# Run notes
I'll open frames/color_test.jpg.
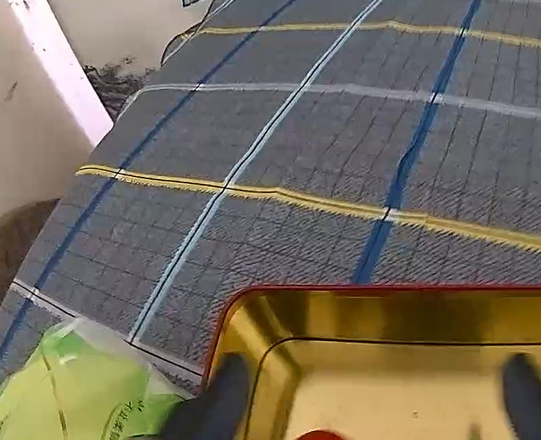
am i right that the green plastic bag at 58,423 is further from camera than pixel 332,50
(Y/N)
N
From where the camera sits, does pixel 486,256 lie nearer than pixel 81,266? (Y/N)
Y
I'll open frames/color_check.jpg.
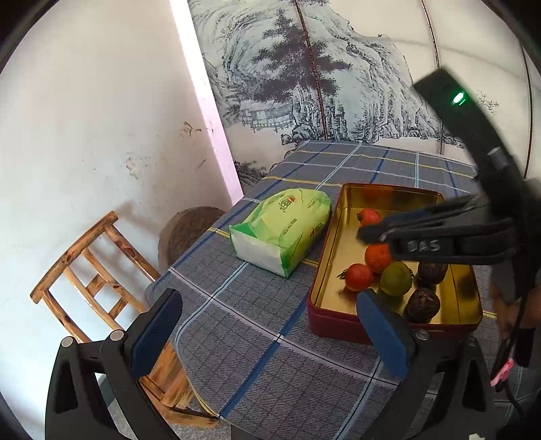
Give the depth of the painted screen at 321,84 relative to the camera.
Approximately 0.636 m
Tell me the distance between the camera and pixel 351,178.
Approximately 0.437 m
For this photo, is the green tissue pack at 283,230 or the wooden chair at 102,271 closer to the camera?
The green tissue pack
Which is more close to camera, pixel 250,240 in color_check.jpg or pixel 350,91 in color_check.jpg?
Pixel 250,240 in color_check.jpg
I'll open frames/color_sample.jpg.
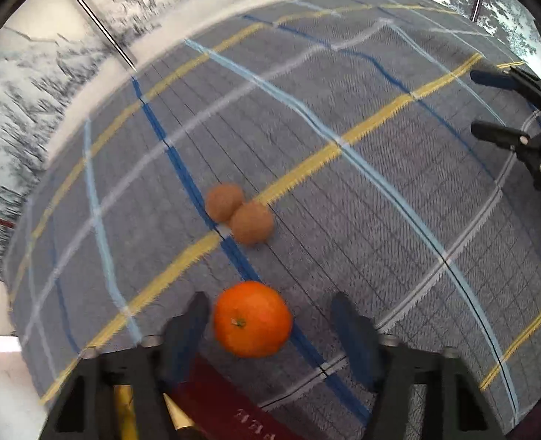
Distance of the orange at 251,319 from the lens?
Approximately 0.097 m
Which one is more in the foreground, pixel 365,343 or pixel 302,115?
Pixel 365,343
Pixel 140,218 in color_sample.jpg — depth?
Approximately 0.165 m
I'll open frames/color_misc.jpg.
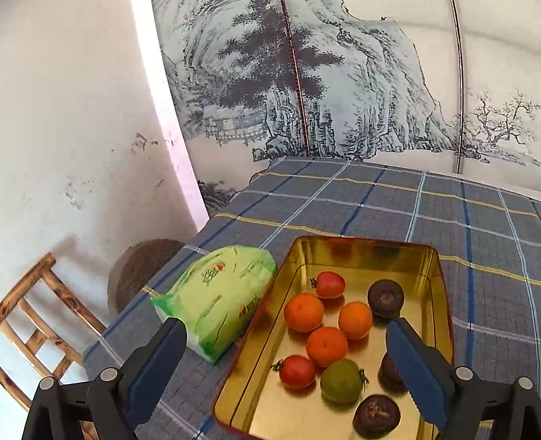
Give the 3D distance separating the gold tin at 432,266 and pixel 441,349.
Approximately 0.108 m
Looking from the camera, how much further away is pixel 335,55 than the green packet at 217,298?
Approximately 0.366 m
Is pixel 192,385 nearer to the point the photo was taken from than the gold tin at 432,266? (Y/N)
Y
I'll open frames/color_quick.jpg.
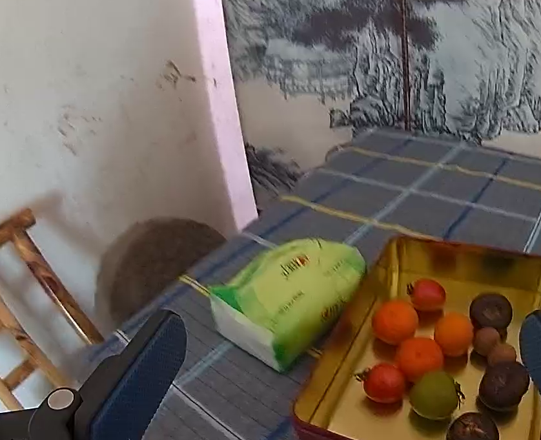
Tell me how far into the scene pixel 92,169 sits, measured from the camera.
Approximately 0.896 m
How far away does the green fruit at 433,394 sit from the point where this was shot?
Approximately 0.250 m
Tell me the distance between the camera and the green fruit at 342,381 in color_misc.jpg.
Approximately 0.164 m
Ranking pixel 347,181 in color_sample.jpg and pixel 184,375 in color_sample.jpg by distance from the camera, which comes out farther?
Pixel 347,181 in color_sample.jpg
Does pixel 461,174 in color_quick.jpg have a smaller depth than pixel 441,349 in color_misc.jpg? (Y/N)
N
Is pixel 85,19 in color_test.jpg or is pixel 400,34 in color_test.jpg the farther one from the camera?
Pixel 85,19 in color_test.jpg
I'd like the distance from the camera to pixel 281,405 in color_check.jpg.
Approximately 0.138 m
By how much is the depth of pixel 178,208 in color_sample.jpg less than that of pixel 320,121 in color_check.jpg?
0.580 m
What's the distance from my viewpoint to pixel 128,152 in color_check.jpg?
Approximately 0.633 m
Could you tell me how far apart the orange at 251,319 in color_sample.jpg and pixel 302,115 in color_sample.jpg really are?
Approximately 0.149 m
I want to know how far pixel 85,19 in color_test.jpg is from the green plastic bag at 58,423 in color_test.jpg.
Approximately 0.782 m
